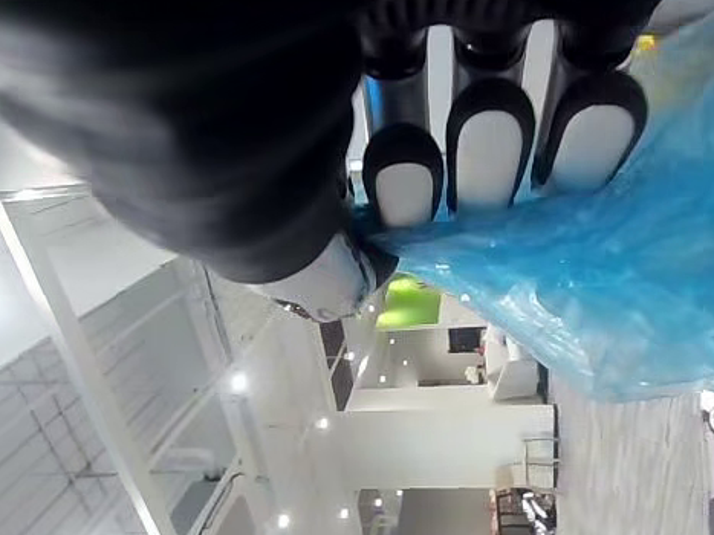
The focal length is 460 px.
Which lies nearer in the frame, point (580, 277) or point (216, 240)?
point (216, 240)

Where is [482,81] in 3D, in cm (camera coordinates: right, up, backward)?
(2.5, 3.7, -9.0)

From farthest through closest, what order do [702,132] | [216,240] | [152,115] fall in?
[702,132], [216,240], [152,115]

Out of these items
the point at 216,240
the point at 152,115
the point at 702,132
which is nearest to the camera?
the point at 152,115

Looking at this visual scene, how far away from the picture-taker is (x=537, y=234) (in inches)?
4.32

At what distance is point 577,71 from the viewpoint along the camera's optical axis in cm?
8.8

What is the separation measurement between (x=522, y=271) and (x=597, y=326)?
2.8 cm

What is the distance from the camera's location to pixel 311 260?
89 mm

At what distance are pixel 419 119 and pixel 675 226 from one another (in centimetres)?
7.0

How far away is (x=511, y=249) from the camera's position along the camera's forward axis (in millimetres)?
111

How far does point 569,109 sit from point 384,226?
4.7 cm

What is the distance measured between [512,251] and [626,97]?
0.040 meters

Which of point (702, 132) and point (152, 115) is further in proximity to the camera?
point (702, 132)

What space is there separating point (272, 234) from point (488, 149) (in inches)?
1.95

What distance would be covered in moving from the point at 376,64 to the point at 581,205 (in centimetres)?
6.1

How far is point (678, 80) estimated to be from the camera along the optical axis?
116 millimetres

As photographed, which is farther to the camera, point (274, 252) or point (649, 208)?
point (649, 208)

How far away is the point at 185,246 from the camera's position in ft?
0.261

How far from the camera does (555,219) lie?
109mm

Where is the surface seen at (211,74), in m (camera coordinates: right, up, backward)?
(-0.015, 0.020, -0.050)

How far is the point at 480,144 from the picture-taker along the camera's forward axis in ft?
0.311

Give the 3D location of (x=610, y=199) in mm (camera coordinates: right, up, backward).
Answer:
(63, 17, -110)

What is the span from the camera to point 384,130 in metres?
0.093
